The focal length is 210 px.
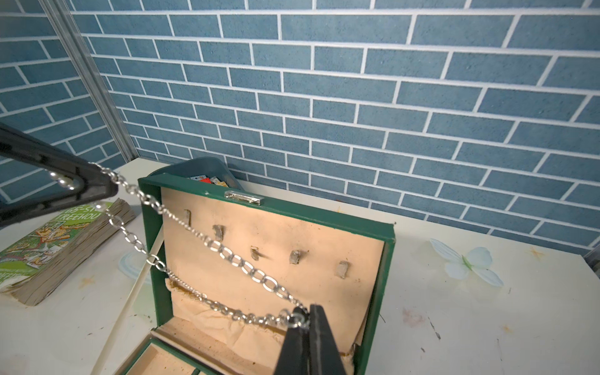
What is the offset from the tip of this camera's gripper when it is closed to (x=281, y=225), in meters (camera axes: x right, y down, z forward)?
(-0.020, -0.025, 0.091)

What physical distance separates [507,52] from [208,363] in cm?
52.6

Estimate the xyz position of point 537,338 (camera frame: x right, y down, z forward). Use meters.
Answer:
(0.328, 0.187, 0.292)

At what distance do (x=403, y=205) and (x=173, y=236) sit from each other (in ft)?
1.480

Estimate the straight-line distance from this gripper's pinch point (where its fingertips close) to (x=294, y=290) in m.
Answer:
0.111

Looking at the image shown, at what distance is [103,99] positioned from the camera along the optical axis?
59.7 centimetres

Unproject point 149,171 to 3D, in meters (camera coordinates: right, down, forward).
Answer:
(-0.446, -0.063, 0.611)

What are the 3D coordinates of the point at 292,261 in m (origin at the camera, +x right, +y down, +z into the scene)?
(-0.009, 0.055, 0.187)

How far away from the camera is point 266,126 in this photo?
49.4cm

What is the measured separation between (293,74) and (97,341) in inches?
19.50

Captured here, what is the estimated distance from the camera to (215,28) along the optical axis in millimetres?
413

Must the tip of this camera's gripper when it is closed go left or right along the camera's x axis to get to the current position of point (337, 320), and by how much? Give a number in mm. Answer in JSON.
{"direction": "right", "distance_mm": 31}

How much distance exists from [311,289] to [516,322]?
34.0 centimetres

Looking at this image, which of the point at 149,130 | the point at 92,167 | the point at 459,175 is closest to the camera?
the point at 92,167

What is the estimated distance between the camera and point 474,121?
35.3cm

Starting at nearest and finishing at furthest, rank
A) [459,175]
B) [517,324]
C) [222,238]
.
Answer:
[222,238] → [517,324] → [459,175]

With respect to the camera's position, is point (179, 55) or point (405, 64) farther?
point (179, 55)

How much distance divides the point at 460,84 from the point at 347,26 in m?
0.199

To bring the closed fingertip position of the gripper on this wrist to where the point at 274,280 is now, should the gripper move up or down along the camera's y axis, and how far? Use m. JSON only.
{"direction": "down", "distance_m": 0.025}

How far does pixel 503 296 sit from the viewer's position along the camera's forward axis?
13.35 inches

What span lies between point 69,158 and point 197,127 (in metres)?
0.494

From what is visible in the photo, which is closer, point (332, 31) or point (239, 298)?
point (239, 298)

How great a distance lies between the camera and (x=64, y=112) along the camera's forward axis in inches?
21.46

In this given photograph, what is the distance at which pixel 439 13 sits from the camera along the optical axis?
0.972 feet

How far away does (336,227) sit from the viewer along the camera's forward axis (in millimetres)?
160

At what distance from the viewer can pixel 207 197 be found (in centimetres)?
20.3
